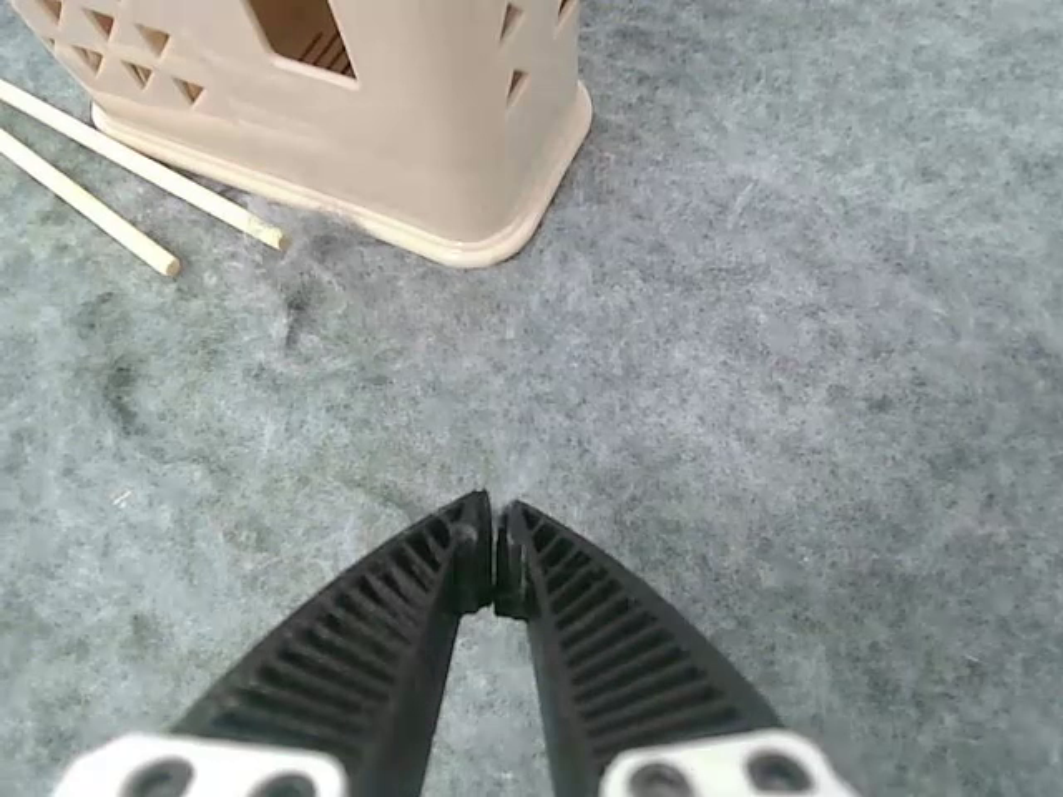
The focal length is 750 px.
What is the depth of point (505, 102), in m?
0.162
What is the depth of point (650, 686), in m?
0.090
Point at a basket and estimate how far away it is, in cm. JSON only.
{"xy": [414, 117], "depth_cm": 15.9}
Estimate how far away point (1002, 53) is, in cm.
22.3
